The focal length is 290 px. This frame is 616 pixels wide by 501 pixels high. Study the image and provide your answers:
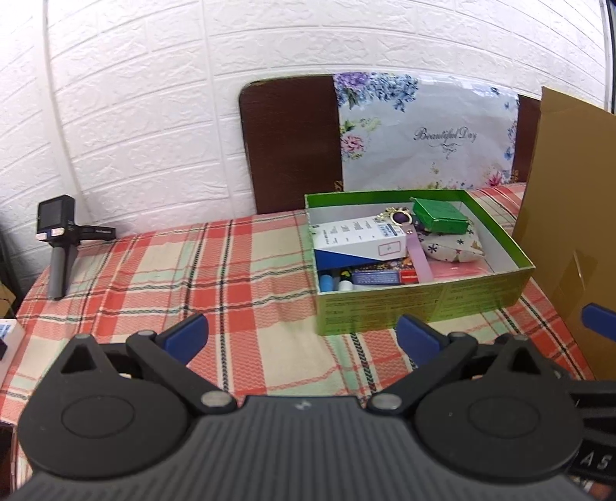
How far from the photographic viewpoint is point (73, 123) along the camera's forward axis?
0.377 metres

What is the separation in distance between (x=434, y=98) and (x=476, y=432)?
588 millimetres

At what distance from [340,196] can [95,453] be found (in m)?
0.429

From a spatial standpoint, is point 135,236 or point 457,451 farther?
point 135,236

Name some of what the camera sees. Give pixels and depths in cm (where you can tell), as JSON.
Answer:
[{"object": "floral panel", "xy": [425, 134], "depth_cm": 51.4}, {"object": "pink strap", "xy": [419, 251], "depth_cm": 33.5}, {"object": "brown board", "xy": [289, 146], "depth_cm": 49.1}, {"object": "grip", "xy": [57, 251], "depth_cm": 36.8}, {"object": "tall cardboard box", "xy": [572, 231]}, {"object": "patterned fabric pouch", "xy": [452, 247], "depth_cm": 33.1}]

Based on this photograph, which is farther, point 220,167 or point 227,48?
point 220,167

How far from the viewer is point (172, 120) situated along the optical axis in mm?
436

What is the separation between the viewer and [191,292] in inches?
14.84

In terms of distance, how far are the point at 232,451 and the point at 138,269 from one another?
0.463 metres

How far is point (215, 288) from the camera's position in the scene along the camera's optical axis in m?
0.382

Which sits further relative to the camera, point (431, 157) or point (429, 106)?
point (431, 157)

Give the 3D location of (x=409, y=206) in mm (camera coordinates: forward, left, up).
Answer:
(450, -166, 72)

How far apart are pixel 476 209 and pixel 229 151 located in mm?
438

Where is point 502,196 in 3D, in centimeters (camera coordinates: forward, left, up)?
(54.7, -44.7, 12.2)

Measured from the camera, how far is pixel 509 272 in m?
0.273

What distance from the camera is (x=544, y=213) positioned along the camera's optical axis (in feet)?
1.016

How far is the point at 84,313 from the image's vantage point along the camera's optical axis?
337 mm

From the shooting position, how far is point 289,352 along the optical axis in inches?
11.61
